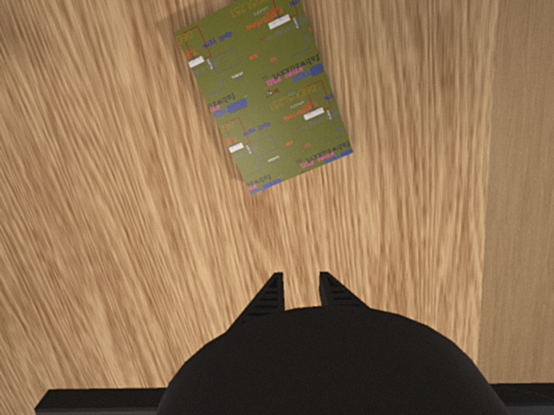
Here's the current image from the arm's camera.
the point at (444, 322) depth (from camera): 17.8 in
deeper object, the book at (266, 89) vs the point at (499, 278): The point at (499, 278)
closer one (the point at (38, 284), the point at (340, 150)): The point at (340, 150)
sensor-to-point at (472, 347) distance: 18.3 in
the point at (479, 44) distance to camera: 13.2 in
the point at (538, 163) to the point at (479, 44) straight line: 49.8 in
camera range to the point at (538, 163): 51.0 in
